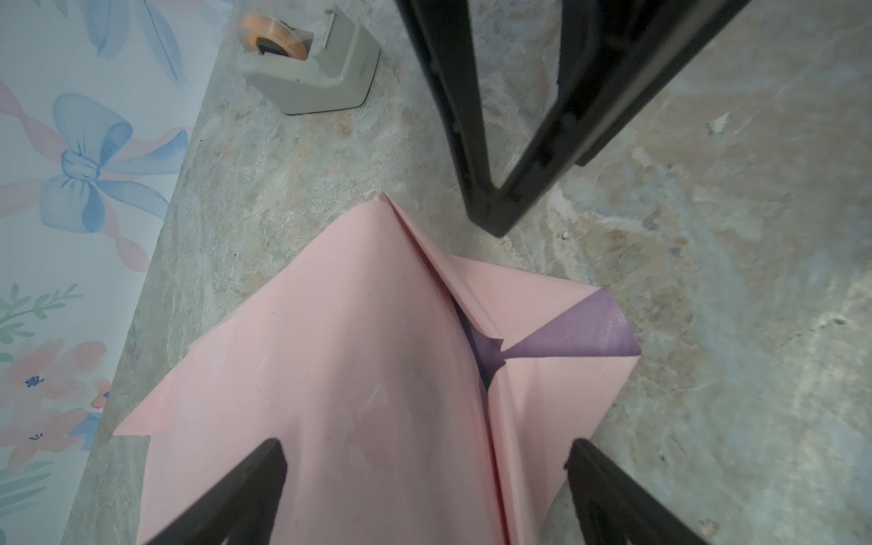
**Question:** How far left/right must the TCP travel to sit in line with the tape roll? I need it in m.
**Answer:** left 0.124 metres

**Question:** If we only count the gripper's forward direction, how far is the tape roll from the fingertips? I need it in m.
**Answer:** 0.220 metres

